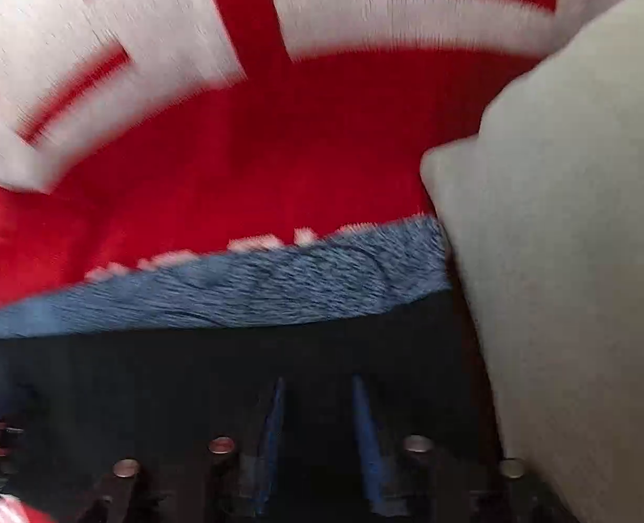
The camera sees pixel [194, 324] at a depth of 6.5 inches.
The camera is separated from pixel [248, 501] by 2.3 inches.
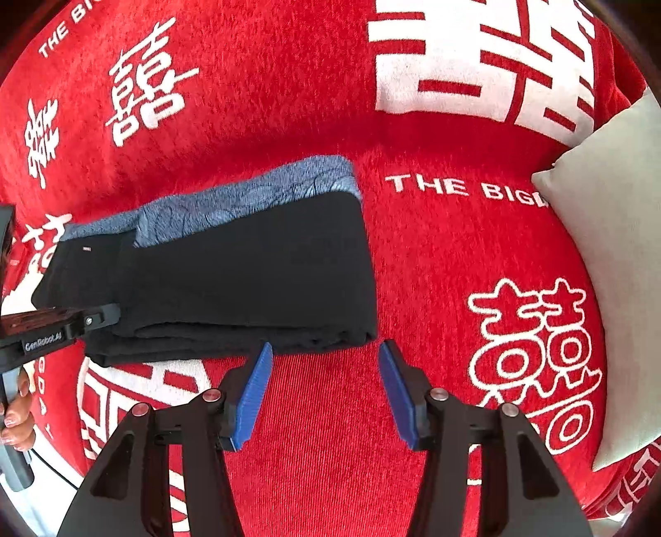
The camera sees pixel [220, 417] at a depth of 2.7 inches.
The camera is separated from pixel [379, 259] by 8.7 inches.
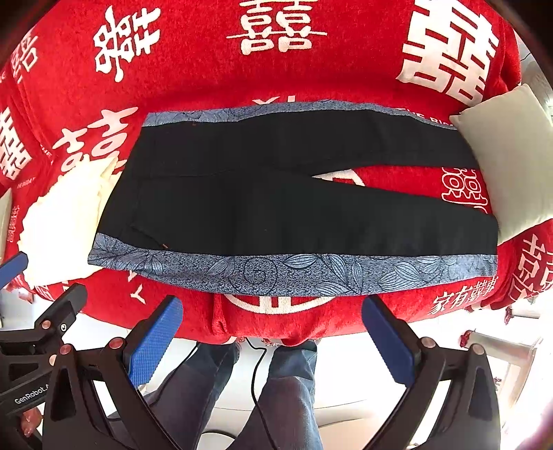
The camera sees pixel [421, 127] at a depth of 14.9 inches.
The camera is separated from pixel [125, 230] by 13.7 inches.
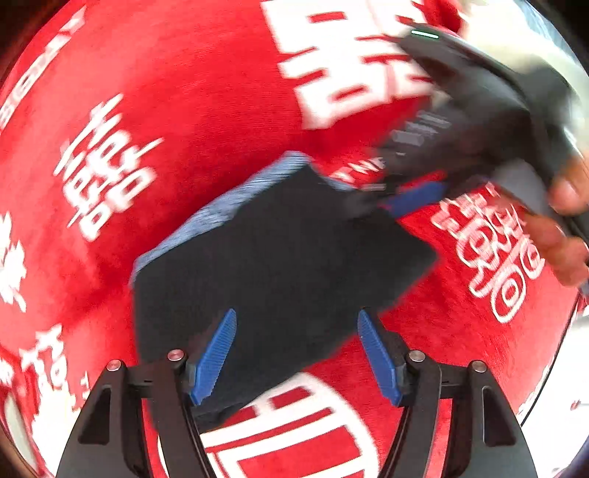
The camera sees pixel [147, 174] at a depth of 9.2 inches.
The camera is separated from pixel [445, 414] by 5.7 inches.
